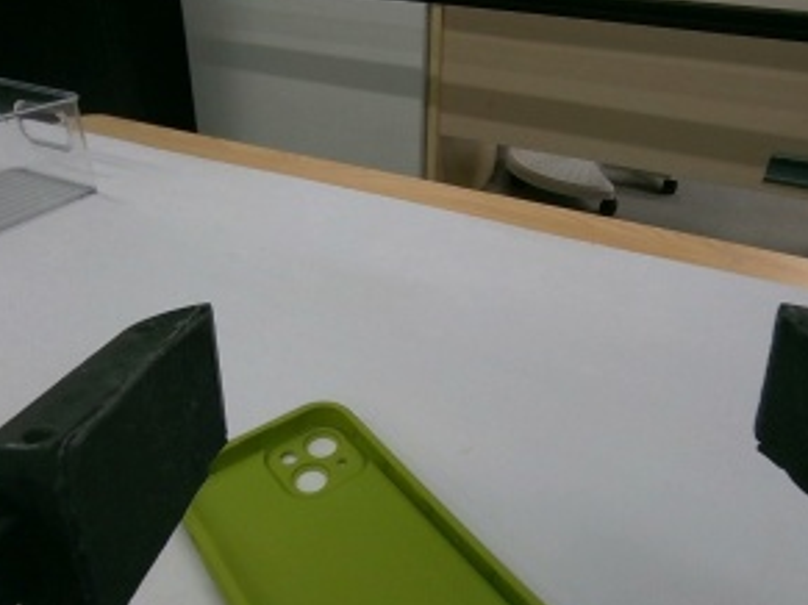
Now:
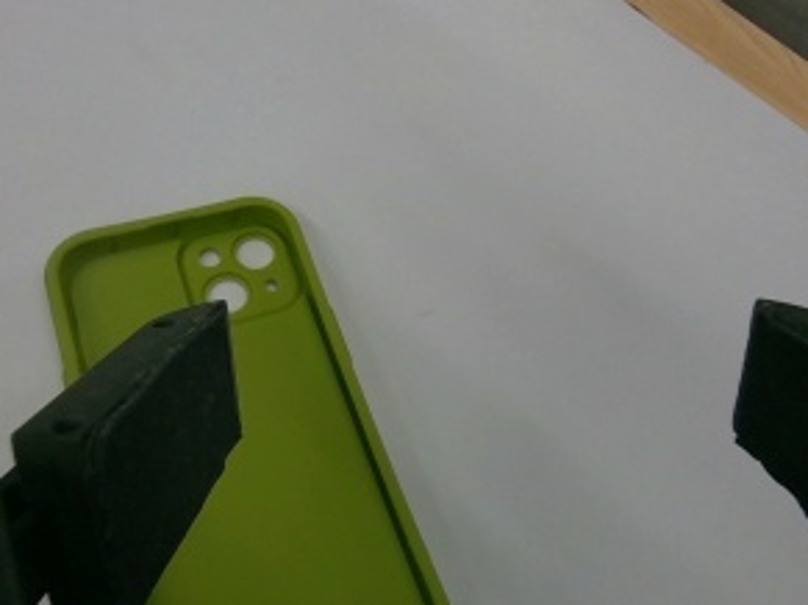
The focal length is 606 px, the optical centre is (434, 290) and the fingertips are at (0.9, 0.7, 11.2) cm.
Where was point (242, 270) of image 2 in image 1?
[317, 459]
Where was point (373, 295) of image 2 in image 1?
[423, 450]
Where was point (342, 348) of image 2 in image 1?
[417, 485]
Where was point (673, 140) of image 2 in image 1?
[597, 294]
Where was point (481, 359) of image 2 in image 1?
[527, 469]
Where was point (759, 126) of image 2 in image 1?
[653, 269]
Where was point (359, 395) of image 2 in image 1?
[443, 511]
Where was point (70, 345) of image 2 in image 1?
[208, 540]
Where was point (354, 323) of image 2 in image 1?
[418, 468]
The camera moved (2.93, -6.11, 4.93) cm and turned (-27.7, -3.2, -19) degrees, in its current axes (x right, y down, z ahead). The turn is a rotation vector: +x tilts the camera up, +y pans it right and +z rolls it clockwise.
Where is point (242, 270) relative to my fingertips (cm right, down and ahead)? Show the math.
Match in image 1: (317, 459)
Lens distortion: small
Without the rotation = (317, 459) rotated by (27.7, 3.2, 19) degrees = (353, 123)
Parallax in y = 123 - 270 = -147 px
Pixels from centre = 123 - 290 = -167 px
Depth = (focal length * move down - pixels from centre * move ahead) / parallax = (606 * (-6.11) - (-167) * 4.93) / (-147) = (-3702.66 - (-823.31)) / (-147) = -2879.35 / (-147) = 19.6 cm
Right of the camera = (x - centre x) * depth / focal length = (242 - 434) * 19.6 / 606 = -6.2 cm
Down from the camera = (y - centre y) * depth / focal length = (270 - 290) * 19.6 / 606 = -0.6 cm
Offset = (right, down, depth) - fingertips = (-6.2, -0.6, 19.6) - (0.9, 0.7, 11.2) = (-7.1, -1.3, 8.4) cm
Between the fingers? no
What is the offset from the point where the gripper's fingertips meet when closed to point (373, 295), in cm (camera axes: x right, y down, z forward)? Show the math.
Match in image 1: (423, 450)
Lens distortion: small
Without the rotation = (423, 450) rotated by (27.7, 3.2, 19) degrees = (455, 150)
Parallax in y = 150 - 295 = -145 px
Pixels from centre = 150 - 290 = -140 px
Depth = (focal length * move down - pixels from centre * move ahead) / parallax = (606 * (-6.11) - (-140) * 4.93) / (-145) = (-3702.66 - (-690.2)) / (-145) = -3012.46 / (-145) = 20.8 cm
Right of the camera = (x - centre x) * depth / focal length = (373 - 434) * 20.8 / 606 = -2.1 cm
Down from the camera = (y - centre y) * depth / focal length = (295 - 290) * 20.8 / 606 = 0.2 cm
Offset = (right, down, depth) - fingertips = (-2.1, 0.2, 20.8) - (0.9, 0.7, 11.2) = (-3.0, -0.5, 9.6) cm
Between the fingers? no
